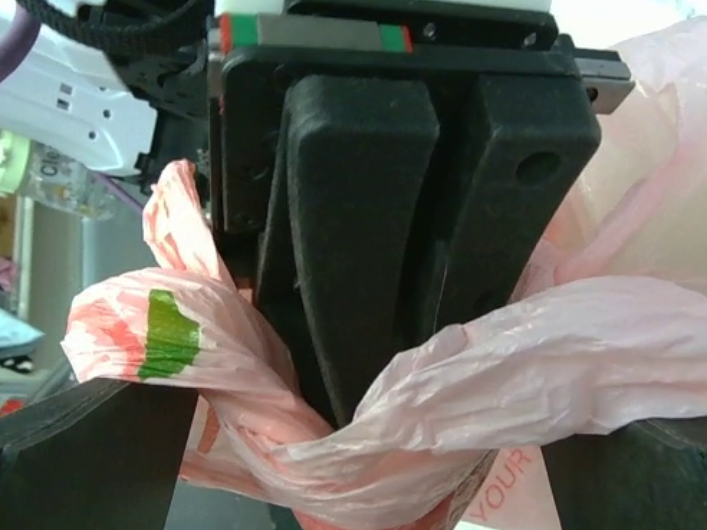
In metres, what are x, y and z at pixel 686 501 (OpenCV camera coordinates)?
(0.042, 0.030, 0.068)

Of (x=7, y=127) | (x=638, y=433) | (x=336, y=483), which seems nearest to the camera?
(x=638, y=433)

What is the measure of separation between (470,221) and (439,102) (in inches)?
0.84

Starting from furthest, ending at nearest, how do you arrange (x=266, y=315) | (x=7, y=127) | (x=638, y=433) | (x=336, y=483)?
(x=7, y=127), (x=266, y=315), (x=336, y=483), (x=638, y=433)

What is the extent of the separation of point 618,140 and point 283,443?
0.138m

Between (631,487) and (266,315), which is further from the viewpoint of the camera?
(266,315)

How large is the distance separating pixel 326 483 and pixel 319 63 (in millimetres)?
76

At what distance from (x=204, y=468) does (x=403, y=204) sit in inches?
3.48

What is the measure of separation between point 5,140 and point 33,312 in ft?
4.624

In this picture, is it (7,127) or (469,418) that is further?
(7,127)

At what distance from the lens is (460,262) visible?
0.345 ft

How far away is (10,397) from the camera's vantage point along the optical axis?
183.3 centimetres

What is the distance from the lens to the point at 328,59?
0.083 meters

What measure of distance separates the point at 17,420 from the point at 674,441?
9.7cm

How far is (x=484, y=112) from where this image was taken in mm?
86

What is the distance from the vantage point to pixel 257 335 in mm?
126

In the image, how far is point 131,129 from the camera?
0.407m

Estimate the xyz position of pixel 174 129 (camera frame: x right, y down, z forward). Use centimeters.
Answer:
(-13.4, -10.2, 43.2)

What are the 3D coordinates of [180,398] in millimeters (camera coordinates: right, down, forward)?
(-40, 31, 133)

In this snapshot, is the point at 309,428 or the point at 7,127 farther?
the point at 7,127

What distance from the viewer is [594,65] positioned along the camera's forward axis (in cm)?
10.7

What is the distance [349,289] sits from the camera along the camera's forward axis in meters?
0.104

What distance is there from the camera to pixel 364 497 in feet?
0.359
